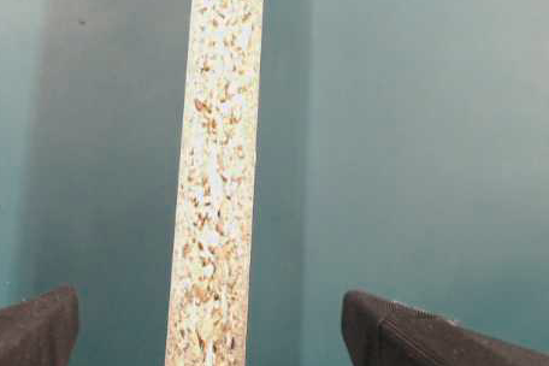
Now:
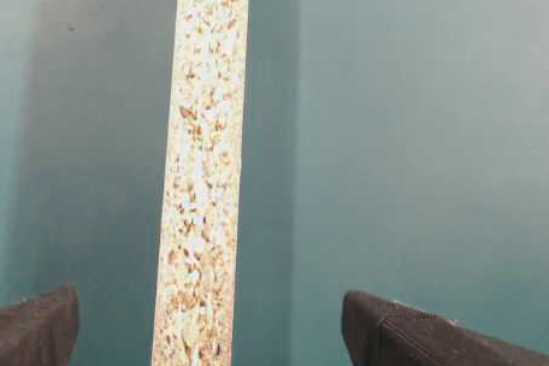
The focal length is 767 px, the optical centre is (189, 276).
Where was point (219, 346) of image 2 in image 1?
[234, 340]
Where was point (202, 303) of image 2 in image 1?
[217, 297]
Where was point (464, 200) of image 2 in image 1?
[474, 199]
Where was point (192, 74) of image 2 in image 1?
[206, 67]
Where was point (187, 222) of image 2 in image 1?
[201, 215]
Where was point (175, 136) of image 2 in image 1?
[189, 129]
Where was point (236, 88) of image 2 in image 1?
[251, 81]
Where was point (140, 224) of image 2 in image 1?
[149, 220]
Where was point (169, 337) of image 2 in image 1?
[183, 331]
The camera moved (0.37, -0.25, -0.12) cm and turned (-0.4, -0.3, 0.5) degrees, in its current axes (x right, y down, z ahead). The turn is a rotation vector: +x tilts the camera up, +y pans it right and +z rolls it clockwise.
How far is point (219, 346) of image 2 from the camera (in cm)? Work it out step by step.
Match in image 1: (234, 340)
Lens distortion: small
Corrected for the turn = (234, 340) rotated by (0.4, 0.3, -0.5) degrees = (239, 334)
Shift in x = 239 − 219 = 20 px
Pixels from centre = 239 − 189 = 50 px
Depth = (focal length × move right − pixels from centre × move ahead) ÷ shift = (767 × 0.37 − 50 × (-0.12)) ÷ 20 = (283.79 − (-6)) ÷ 20 = 289.79 ÷ 20 = 14.5 cm
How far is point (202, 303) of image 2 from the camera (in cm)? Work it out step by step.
Match in image 1: (217, 297)
Lens distortion: small
Corrected for the turn = (217, 297) rotated by (0.4, 0.3, -0.5) degrees = (221, 291)
Shift in x = 221 − 202 = 19 px
Pixels from centre = 221 − 189 = 32 px
Depth = (focal length × move right − pixels from centre × move ahead) ÷ shift = (767 × 0.37 − 32 × (-0.12)) ÷ 19 = (283.79 − (-3.84)) ÷ 19 = 287.63 ÷ 19 = 15.1 cm
